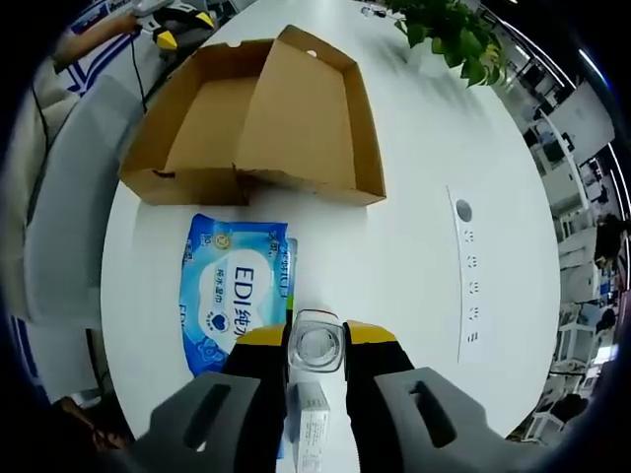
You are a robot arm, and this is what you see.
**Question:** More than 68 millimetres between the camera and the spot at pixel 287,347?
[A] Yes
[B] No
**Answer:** A

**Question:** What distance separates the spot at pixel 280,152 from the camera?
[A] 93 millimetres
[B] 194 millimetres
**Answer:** B

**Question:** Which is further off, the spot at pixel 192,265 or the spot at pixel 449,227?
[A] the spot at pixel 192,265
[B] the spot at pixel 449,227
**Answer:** B

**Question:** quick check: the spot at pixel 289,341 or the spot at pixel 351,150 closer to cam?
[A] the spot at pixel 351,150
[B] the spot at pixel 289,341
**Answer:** B

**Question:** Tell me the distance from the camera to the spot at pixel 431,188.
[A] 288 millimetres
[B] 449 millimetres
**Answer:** A

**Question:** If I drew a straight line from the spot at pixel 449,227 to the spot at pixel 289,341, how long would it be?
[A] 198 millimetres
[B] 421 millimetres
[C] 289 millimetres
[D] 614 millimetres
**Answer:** C

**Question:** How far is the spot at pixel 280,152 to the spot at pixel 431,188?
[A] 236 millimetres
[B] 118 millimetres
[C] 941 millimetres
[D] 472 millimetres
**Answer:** A

